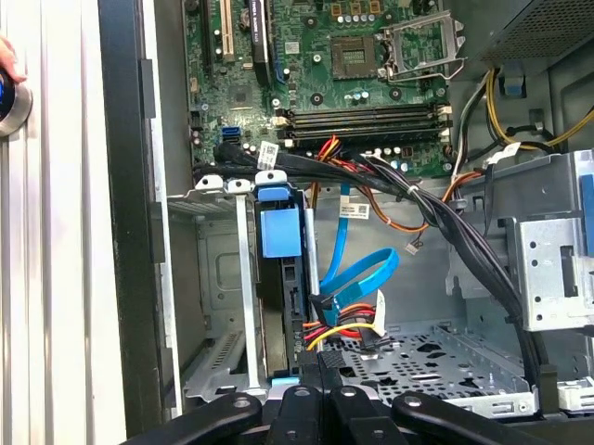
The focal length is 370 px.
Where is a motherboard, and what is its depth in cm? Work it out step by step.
Position in the image: (291, 74)
Edges: (188, 88), (446, 88)
Apparent span = 446 − 188 = 258 px
Real span ≈ 24.3 cm
Depth = focal length × real span / apparent span = 370 × 24.3 / 258 = 34.8 cm
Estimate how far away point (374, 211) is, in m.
0.360
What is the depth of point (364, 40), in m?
0.346
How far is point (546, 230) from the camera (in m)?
0.201
